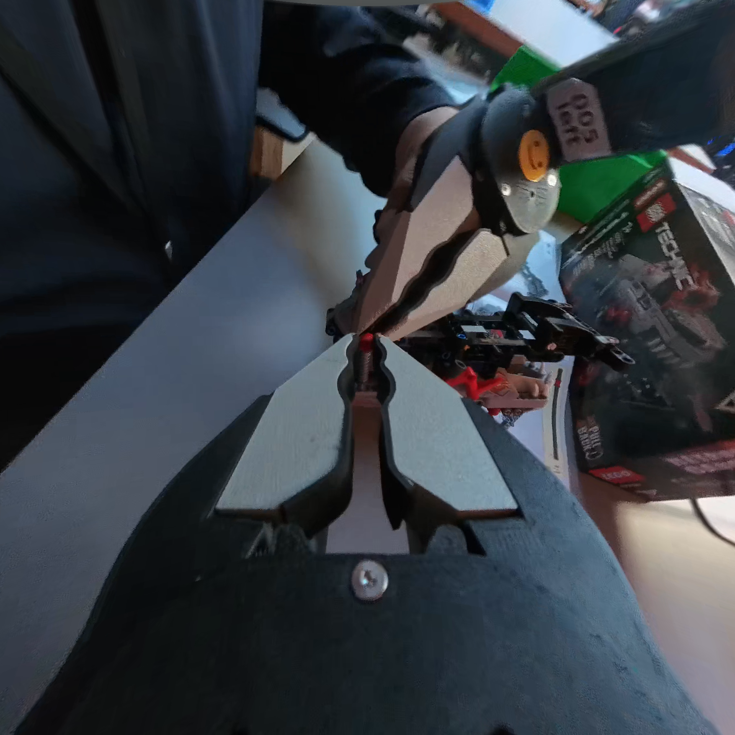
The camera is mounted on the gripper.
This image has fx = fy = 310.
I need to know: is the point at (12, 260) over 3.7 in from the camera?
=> yes
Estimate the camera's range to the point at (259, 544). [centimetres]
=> 5.9 cm.
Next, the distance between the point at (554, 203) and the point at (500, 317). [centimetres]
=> That's roughly 7.5 cm.
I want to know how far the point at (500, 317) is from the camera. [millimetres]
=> 222 mm, roughly.
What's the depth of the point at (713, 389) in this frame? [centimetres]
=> It's 20.9 cm away.
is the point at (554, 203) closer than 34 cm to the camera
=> yes
